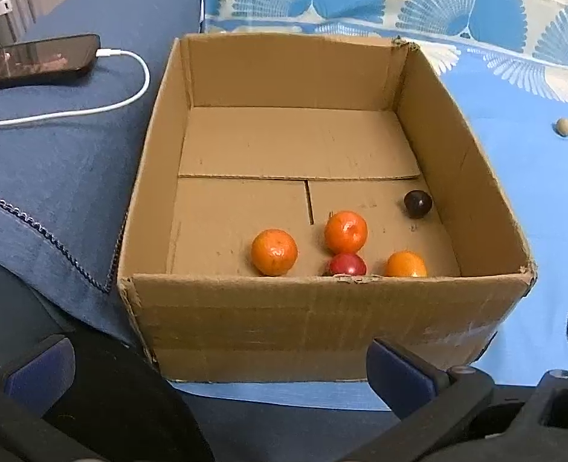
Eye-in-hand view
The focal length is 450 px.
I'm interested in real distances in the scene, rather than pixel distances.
**So how far is the point at (145, 40) from the point at (254, 98)?**
Around 15.2 cm.

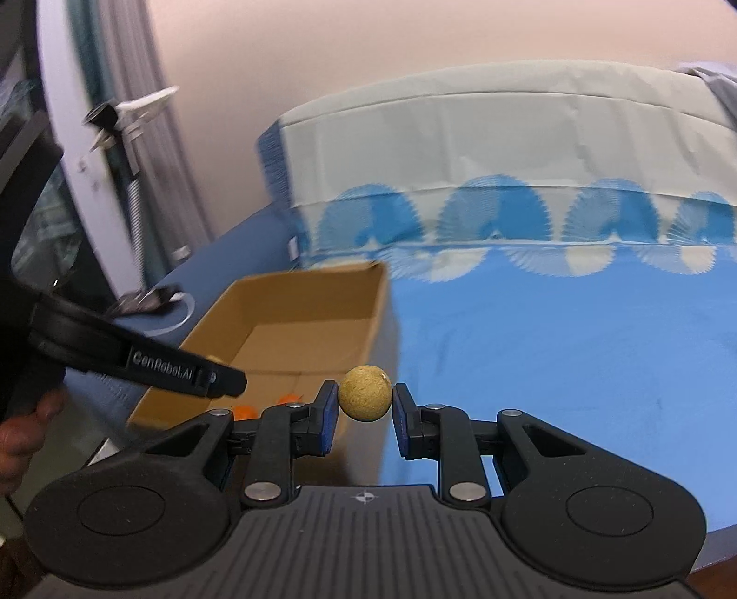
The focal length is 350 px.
**So how far is the point at (80, 247) from the point at (150, 429)?**
Around 138.3 cm.

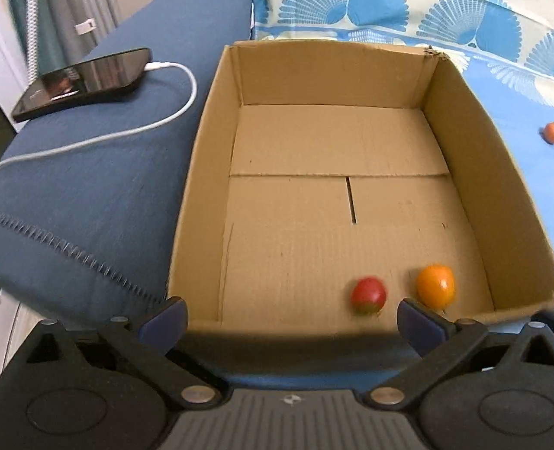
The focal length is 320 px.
**So how far is the point at (272, 82) from the point at (150, 186)?**
Around 23.2 cm.

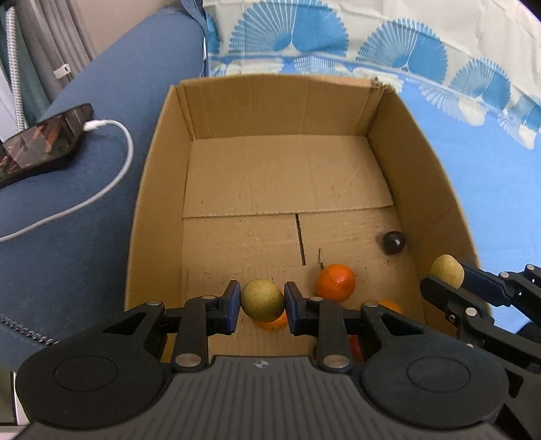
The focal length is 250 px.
**So how far is the point at (61, 138) from the point at (86, 208)?**
Around 7.7 cm.

